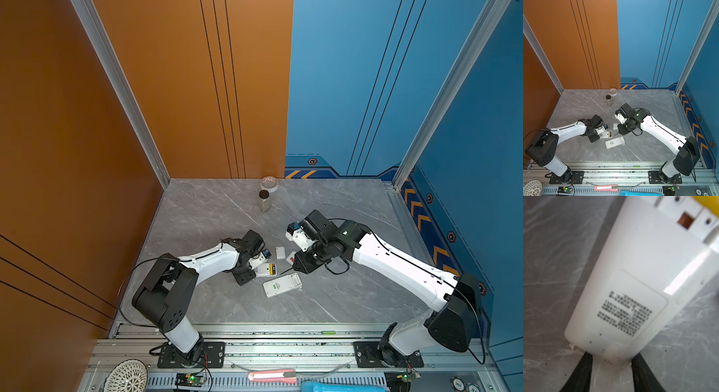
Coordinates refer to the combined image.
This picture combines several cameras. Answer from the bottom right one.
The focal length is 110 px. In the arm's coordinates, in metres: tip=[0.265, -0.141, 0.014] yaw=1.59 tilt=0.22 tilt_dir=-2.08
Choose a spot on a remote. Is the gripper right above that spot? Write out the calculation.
Remote: at (628, 281)
Spot straight below the gripper: (612, 350)
Error right in the picture ~ 0.011 m
Error up in the picture ~ 0.065 m
Picture right, in the arm's axes = (cos(yaw), sin(yaw)) = (cos(1.59), sin(1.59)) = (-0.019, 1.000)
Picture up, in the arm's axes = (-sin(yaw), cos(yaw)) = (-1.000, -0.019)
Move = error right * picture right + error up * picture up = 0.011 * (-0.019, 1.000) + 0.065 * (-1.000, -0.019) = (-0.065, 0.010) m
Target = tip + move = (0.265, -0.141) + (-0.065, 0.010) = (0.200, -0.131) m
Length of the move = sqrt((-0.065)**2 + 0.010**2) = 0.066 m
Lined up (within 0.02 m)? 0.066 >= 0.02, so no
